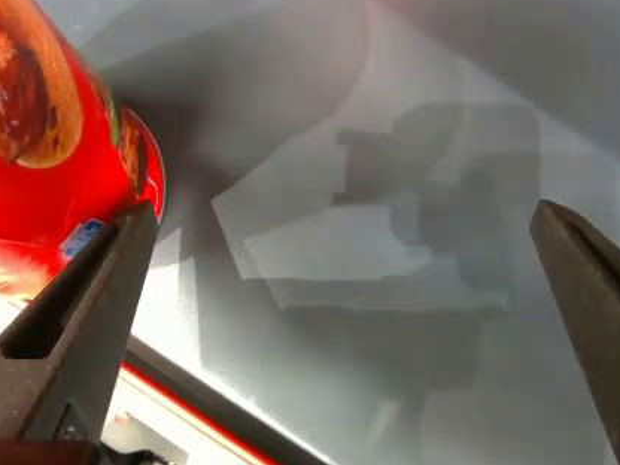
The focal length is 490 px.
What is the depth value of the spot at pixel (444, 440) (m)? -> about 0.155 m
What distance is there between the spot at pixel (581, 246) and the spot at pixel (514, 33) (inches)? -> about 4.1 in
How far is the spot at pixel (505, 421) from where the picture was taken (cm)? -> about 15.8 cm
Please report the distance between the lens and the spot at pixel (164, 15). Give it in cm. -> about 16.6 cm
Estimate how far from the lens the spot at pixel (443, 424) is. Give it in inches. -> about 6.1 in
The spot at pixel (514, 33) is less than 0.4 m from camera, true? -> yes
